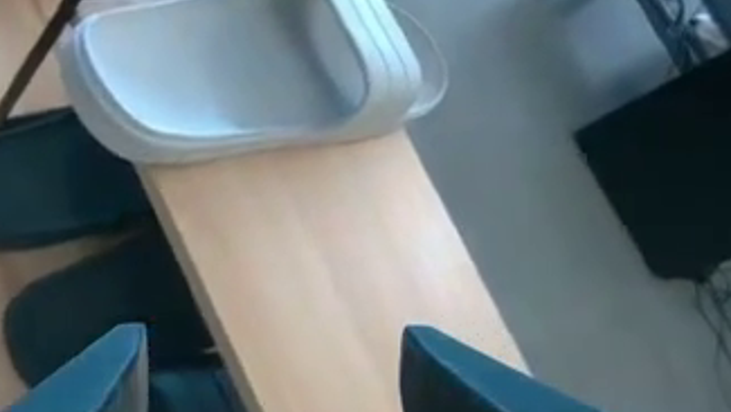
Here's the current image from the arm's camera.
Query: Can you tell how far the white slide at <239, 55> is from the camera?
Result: The depth is 0.39 m.
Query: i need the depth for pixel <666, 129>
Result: It's 2.53 m away.
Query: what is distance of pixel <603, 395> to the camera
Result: Roughly 2.27 m from the viewpoint.
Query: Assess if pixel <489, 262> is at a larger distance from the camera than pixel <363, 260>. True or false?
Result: True
